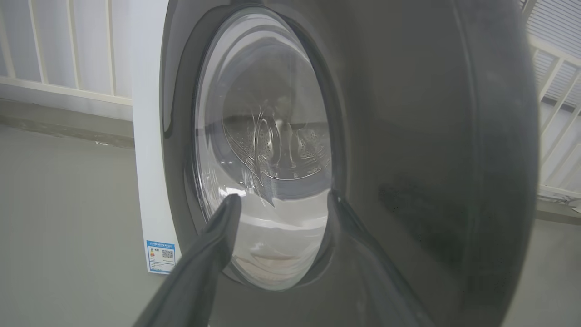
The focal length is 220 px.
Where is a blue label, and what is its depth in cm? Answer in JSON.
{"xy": [160, 256], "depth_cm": 56.1}
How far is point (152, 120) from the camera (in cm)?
41.1
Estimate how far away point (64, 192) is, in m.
0.812
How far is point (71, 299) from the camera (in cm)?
50.1
